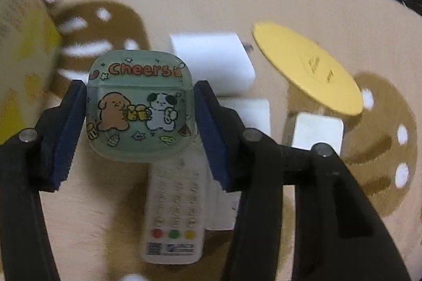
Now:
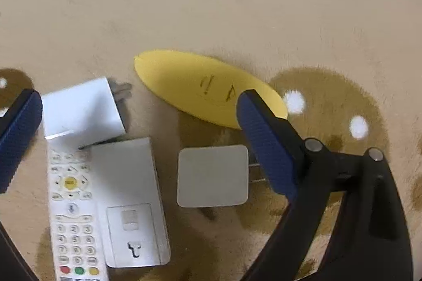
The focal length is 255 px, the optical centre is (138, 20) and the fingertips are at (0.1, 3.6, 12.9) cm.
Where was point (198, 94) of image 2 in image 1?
[306, 70]
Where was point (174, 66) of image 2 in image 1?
[287, 41]
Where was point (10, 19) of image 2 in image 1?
out of view
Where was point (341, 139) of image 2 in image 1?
[391, 140]
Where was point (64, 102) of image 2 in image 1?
[195, 47]
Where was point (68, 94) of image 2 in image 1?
[199, 40]
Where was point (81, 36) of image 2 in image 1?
out of view
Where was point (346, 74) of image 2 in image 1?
[400, 91]
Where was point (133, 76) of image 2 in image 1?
[251, 40]
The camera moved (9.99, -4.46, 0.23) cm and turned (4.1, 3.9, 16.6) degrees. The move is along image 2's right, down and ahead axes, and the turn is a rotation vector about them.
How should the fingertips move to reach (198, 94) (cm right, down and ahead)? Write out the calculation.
In image 1: (306, 70)
Lens distortion: too large to triangulate
Depth ≈ 19.9 cm
Right of the camera ≈ 4.9 cm
Down from the camera ≈ 6.0 cm
From the fingertips = (right, down, depth) − fingertips = (4.9, 6.0, 19.9) − (0.1, 3.6, 12.9) = (4.8, 2.4, 7.0) cm
Between the fingers? no
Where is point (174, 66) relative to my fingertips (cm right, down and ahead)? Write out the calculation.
In image 1: (287, 41)
Lens distortion: too large to triangulate
Depth ≈ 22.1 cm
Right of the camera = (x − centre x) × depth ÷ focal length = (174 − 138) × 22.1 ÷ 255 = 3.1 cm
Down from the camera = (y − centre y) × depth ÷ focal length = (66 − 20) × 22.1 ÷ 255 = 4.0 cm
From the fingertips = (right, down, depth) − fingertips = (3.1, 4.0, 22.1) − (0.1, 3.6, 12.9) = (3.0, 0.4, 9.2) cm
Between the fingers? no
